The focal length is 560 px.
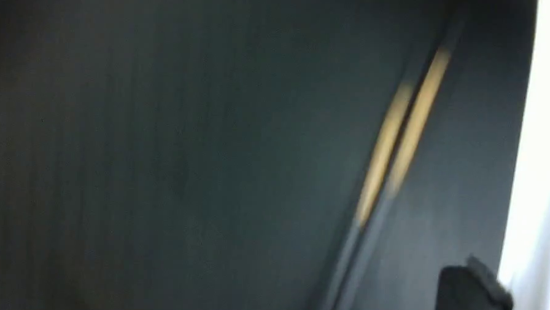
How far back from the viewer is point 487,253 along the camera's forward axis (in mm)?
238

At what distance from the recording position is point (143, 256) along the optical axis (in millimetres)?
245

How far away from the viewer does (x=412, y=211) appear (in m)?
0.24

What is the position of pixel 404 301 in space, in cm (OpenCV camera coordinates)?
(5.6, 6.3, 23.7)

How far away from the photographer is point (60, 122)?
25.2 cm

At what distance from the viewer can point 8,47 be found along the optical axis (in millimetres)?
255

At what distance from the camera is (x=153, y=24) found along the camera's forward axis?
253mm

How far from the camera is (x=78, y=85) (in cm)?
25.3

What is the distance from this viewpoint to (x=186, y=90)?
9.86 inches

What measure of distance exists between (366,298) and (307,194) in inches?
2.04

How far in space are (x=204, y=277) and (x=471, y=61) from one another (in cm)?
15.1

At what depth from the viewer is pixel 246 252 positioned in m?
0.24

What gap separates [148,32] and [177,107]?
0.116ft

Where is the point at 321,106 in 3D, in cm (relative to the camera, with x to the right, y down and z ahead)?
(2.1, -2.1, 24.7)

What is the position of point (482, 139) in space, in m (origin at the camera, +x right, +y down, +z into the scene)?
(0.092, -0.007, 0.242)

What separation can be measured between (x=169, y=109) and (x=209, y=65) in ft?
0.09

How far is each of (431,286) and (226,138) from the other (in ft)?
0.36

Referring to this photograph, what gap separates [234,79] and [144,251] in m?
0.09
